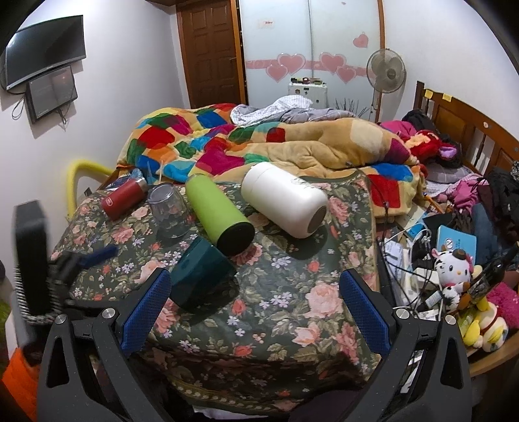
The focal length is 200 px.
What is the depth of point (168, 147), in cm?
75.4
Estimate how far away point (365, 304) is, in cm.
8.2
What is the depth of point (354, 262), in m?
0.331
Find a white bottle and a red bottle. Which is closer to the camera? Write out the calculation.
White bottle: at (294, 204), depth ≈ 27.4 cm
Red bottle: at (132, 191), depth ≈ 40.7 cm
Depths: 27.4 < 40.7
Answer: white bottle
